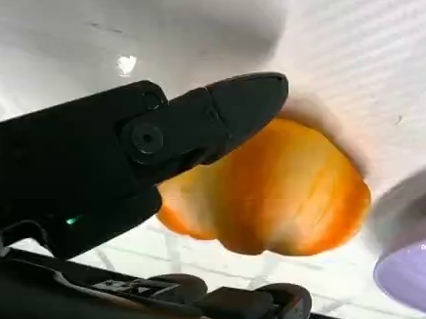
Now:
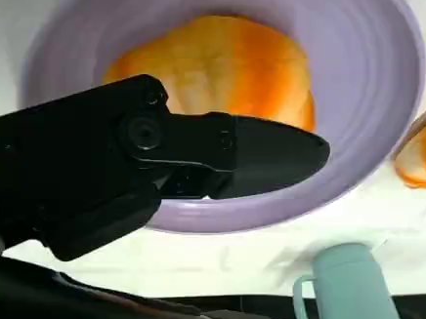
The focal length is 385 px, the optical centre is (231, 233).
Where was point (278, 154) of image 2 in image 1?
moved
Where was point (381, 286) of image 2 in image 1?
out of view
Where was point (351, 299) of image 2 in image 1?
out of view
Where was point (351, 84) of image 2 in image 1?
out of view
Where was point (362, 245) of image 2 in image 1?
out of view
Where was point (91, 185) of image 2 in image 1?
on the gripper
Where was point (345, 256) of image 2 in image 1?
out of view
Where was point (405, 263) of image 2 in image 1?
out of view
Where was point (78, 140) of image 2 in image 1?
on the gripper
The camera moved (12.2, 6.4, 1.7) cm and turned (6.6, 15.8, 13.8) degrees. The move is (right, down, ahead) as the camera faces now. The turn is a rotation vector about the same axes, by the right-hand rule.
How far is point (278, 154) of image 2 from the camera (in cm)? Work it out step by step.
Same point in image 1: it moved, so can't triangulate
Depth by eye ≈ 10.3 cm
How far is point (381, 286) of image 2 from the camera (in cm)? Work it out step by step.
Same point in image 1: out of view, so can't triangulate
Depth by eye ≈ 37.5 cm
